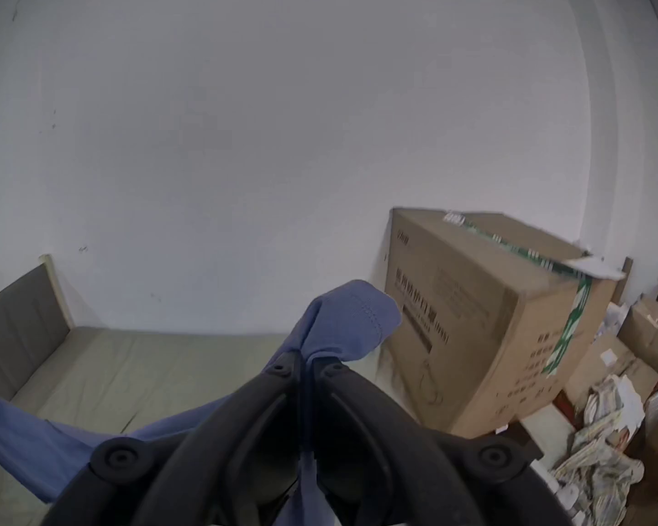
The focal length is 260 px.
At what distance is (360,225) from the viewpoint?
92.3cm

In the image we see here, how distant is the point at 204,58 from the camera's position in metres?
0.601

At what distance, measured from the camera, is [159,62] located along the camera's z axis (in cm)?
57.0

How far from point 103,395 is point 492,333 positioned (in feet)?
3.686

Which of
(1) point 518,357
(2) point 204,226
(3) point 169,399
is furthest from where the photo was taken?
(2) point 204,226

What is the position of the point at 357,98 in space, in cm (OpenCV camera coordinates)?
(10.6, -53.8, 74.1)

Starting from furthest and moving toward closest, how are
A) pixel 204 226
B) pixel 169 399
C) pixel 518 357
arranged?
pixel 204 226 > pixel 169 399 > pixel 518 357

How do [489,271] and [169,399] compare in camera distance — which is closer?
[489,271]

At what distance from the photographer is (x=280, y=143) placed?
2.517ft

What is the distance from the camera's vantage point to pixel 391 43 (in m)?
0.666

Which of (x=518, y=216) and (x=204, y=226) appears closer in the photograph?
(x=204, y=226)

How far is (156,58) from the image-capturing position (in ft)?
1.836

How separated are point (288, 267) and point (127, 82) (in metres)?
0.933

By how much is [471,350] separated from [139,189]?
1108 mm

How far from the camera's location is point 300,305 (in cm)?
101.4

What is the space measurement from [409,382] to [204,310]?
2.668ft

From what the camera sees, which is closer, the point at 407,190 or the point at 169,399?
the point at 169,399

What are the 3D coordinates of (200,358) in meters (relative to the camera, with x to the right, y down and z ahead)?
(-0.472, 0.365, 0.850)

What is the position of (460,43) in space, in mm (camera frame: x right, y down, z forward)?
(534, -826, 674)

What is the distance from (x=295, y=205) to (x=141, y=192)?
568 mm

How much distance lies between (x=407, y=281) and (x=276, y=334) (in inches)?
21.93

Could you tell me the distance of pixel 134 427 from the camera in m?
0.517

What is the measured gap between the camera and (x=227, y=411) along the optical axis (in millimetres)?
64
